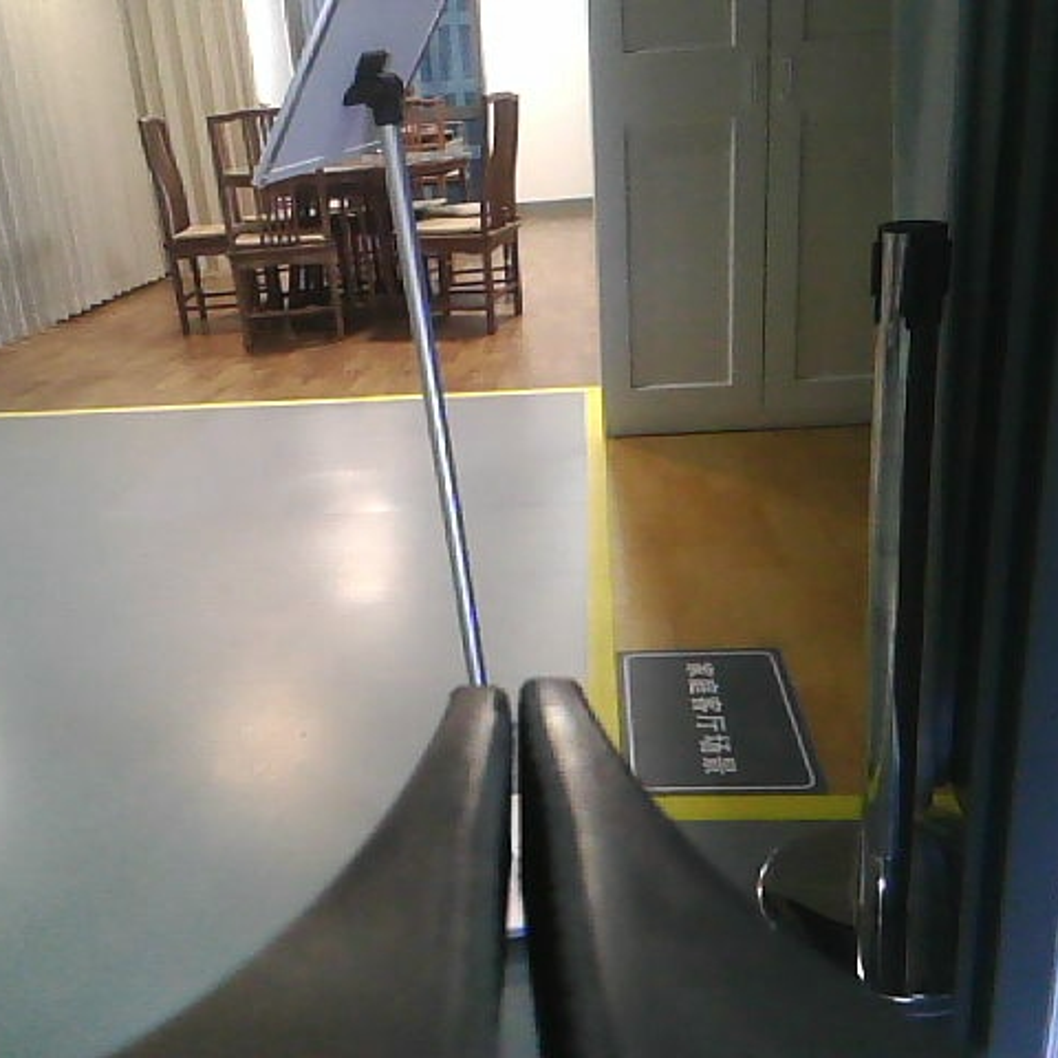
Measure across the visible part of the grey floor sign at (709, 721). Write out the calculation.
Physical size ≈ 28.9 cm
Endpoints: (627, 721), (801, 721)
Apparent size = 801 - 627 = 174 px
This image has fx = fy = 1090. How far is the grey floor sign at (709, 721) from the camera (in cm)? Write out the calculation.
Distance from the camera = focal length × physical size / apparent size = 1090 × 28.9 / 174 = 181.0 cm
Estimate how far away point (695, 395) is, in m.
3.40
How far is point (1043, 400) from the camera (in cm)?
55.3
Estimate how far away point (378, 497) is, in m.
3.02
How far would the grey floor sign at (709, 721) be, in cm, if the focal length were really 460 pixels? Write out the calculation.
Distance from the camera = focal length × physical size / apparent size = 460 × 28.9 / 174 = 76.4 cm
